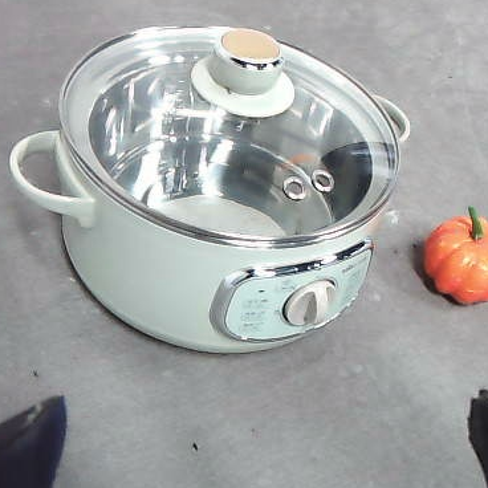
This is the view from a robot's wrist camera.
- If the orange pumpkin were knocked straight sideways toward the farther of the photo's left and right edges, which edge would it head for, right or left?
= left
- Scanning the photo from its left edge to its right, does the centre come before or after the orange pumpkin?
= before
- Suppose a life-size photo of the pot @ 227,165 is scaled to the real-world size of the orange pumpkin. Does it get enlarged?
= no
